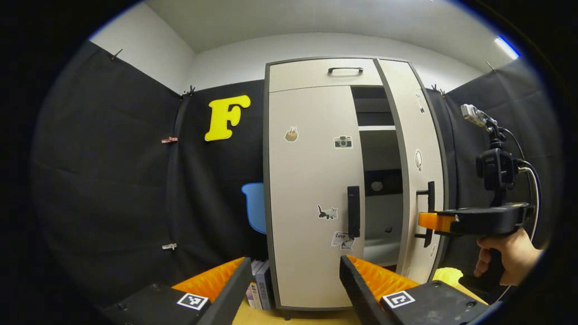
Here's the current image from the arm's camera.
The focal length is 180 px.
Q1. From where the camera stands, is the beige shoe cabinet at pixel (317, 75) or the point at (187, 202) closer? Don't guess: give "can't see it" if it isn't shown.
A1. The nearer one is the beige shoe cabinet at pixel (317, 75).

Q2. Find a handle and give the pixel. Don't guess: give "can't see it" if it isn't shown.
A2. (345, 70)

